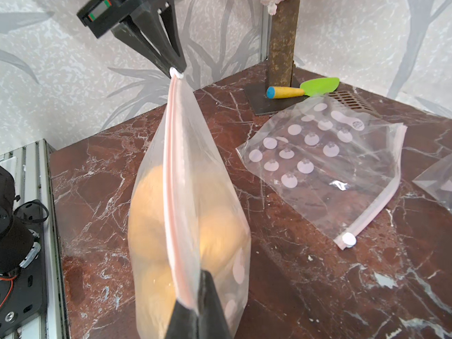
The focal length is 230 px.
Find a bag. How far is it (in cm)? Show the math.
Position in the image: (324, 152)
Edges: (282, 111), (388, 200)
Size in the image = sqrt((388 - 282)^2 + (200 - 111)^2) = 138 px
Physical size ≈ 22.9 cm
Depth = focal length * physical size / size in the image = 230 * 22.9 / 138 = 38.2 cm
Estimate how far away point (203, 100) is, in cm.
61.6
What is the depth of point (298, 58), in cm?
71.0
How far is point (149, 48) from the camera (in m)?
0.24
